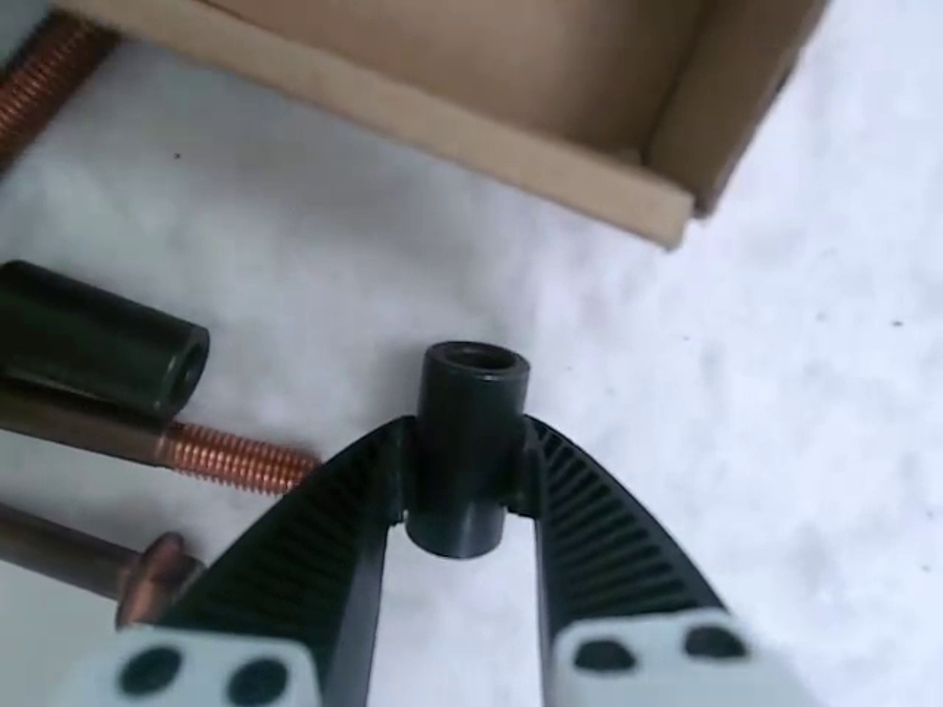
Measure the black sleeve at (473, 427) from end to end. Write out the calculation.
Physical span ~ 3.9 cm
Edge pixels: (451, 558), (488, 343)
Apparent span = sqrt((488 - 451)**2 + (558 - 343)**2) = 218 px
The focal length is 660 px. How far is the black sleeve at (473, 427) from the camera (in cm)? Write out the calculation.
Distance = focal length * physical span / apparent span = 660 * 3.9 / 218 = 11.8 cm
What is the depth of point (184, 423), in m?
0.126
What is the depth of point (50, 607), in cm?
14.3
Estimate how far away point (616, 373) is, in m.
0.124
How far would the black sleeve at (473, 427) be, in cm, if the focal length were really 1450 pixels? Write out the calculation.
Distance = focal length * physical span / apparent span = 1450 * 3.9 / 218 = 25.9 cm
